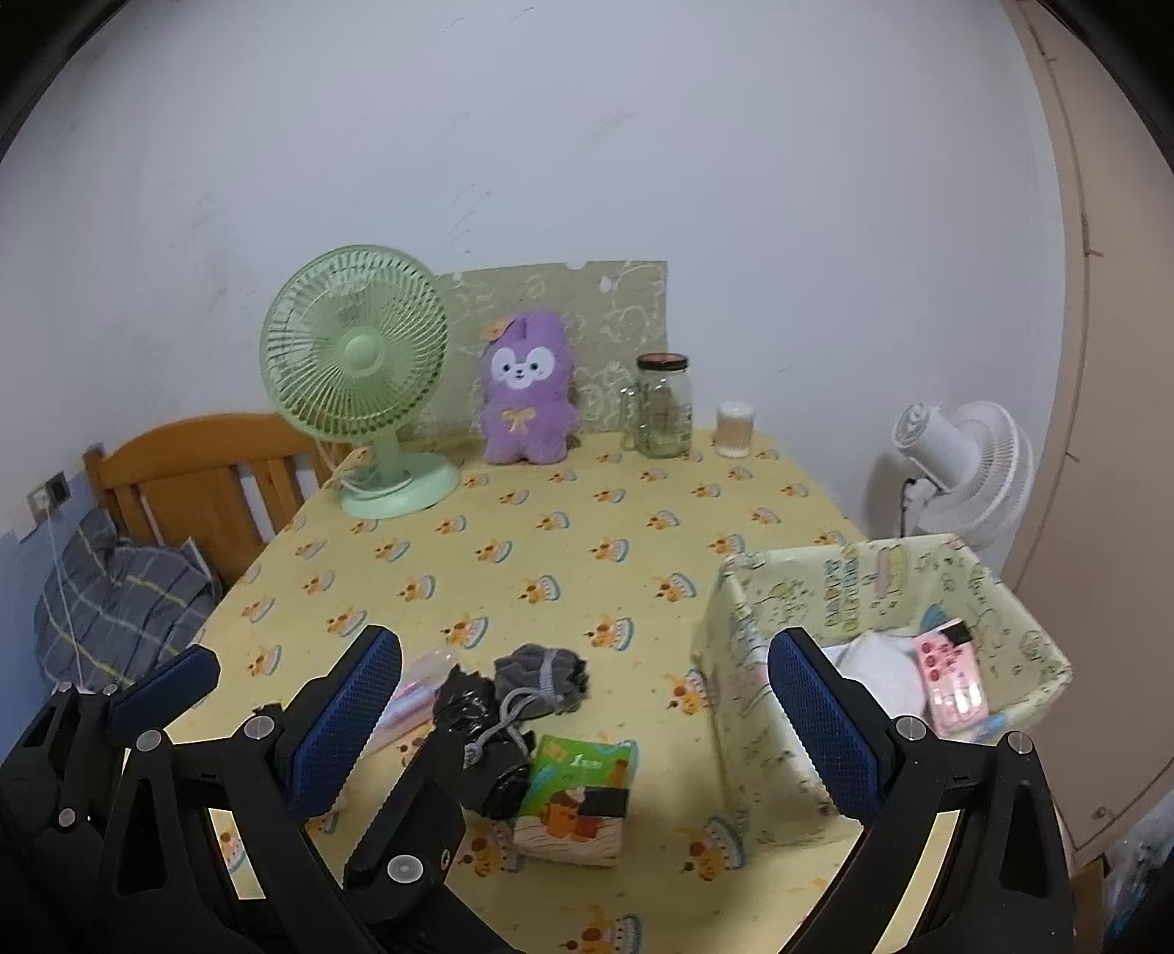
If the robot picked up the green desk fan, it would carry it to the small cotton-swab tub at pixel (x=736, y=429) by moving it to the right in the frame.
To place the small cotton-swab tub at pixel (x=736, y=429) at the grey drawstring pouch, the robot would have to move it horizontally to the left in the image.
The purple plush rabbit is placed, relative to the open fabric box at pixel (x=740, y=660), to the left in this shot.
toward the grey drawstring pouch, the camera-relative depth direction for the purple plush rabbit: closer
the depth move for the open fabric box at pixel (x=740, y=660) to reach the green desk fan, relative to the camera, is farther
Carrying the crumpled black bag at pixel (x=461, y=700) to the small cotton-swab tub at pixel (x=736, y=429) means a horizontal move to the right in the frame.
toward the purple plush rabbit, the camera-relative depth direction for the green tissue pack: farther
